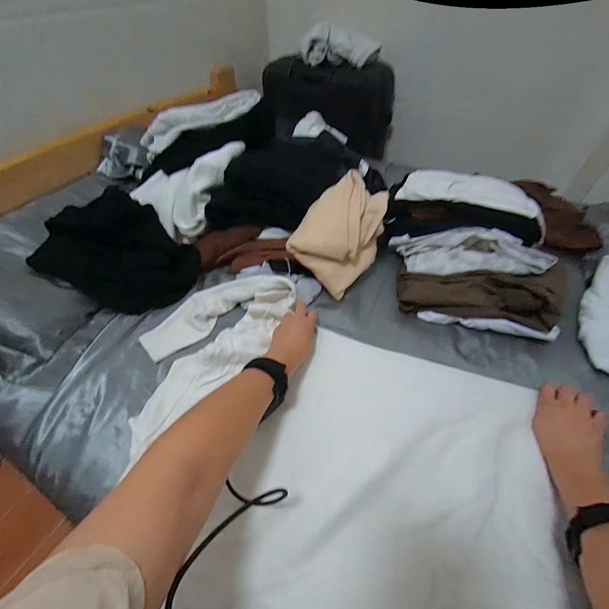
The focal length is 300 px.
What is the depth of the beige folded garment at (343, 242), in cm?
63.4
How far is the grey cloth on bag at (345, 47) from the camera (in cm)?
103.2
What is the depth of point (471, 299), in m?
0.535
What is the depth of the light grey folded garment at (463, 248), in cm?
61.8
